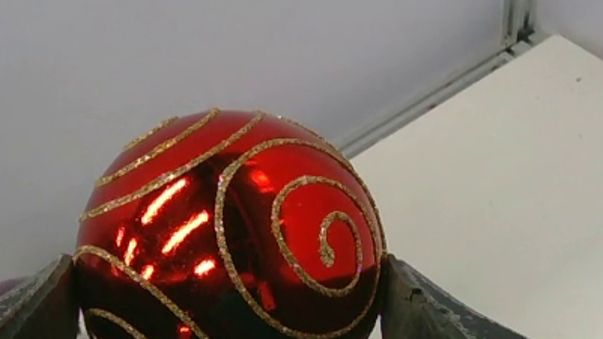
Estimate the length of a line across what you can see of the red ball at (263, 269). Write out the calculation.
True size ~ 6.7 cm
Edges: (77, 245), (377, 285)
Size in the image = sqrt((377 - 77)**2 + (285 - 245)**2) = 303 px
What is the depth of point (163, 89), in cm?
61.7
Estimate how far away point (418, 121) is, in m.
0.730
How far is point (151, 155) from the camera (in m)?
0.129
